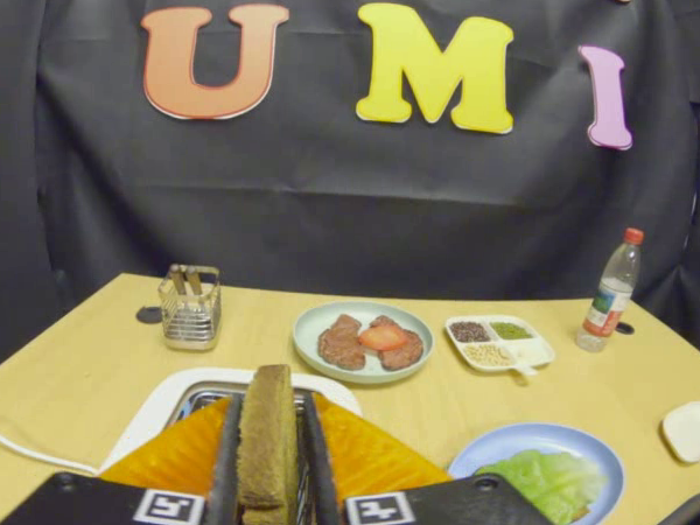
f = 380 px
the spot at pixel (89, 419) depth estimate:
295 mm
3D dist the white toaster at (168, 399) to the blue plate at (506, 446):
339 mm
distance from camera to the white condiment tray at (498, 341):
564 mm
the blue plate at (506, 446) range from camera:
329 mm
